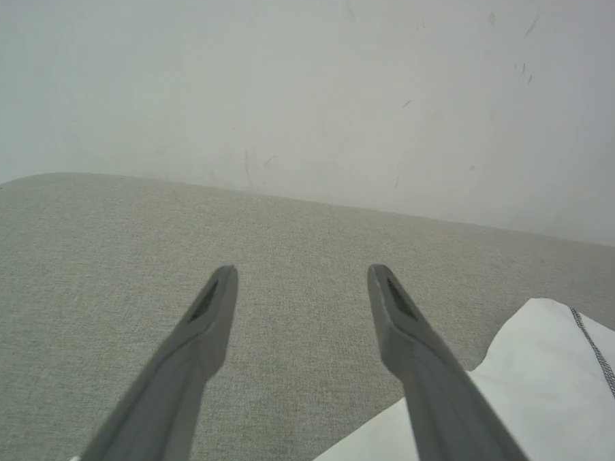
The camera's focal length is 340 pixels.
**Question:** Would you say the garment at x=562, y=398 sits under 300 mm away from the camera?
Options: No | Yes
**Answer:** Yes

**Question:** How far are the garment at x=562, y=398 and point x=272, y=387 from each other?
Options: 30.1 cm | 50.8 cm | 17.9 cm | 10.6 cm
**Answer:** 17.9 cm

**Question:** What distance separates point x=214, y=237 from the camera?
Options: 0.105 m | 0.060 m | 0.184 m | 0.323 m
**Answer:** 0.323 m

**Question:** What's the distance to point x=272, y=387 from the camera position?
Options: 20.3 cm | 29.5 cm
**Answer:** 20.3 cm

